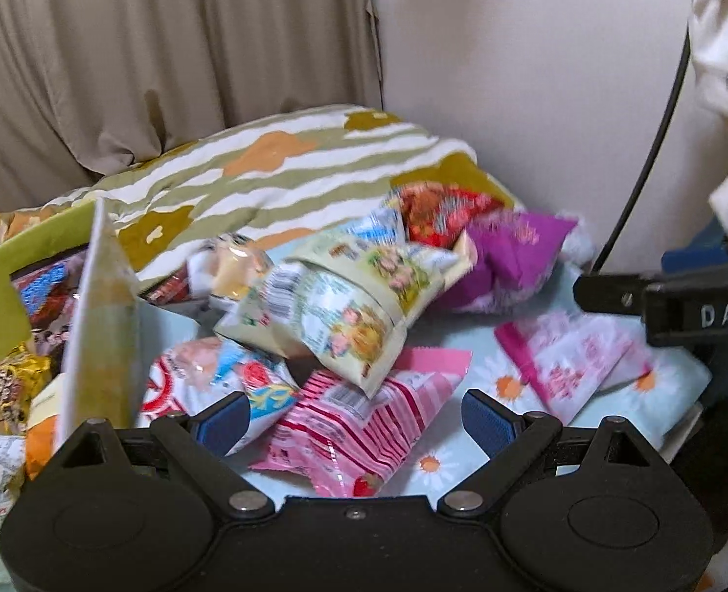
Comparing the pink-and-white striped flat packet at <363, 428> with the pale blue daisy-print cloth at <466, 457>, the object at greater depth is the pale blue daisy-print cloth.
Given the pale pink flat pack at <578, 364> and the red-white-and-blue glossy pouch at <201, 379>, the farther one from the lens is the pale pink flat pack.
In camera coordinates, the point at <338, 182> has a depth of 32.8 inches.
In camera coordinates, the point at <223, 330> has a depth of 8.8 inches.
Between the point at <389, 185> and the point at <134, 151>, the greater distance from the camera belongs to the point at <134, 151>.
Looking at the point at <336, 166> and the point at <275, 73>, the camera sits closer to the point at <336, 166>.
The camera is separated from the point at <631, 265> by 28.4 inches.
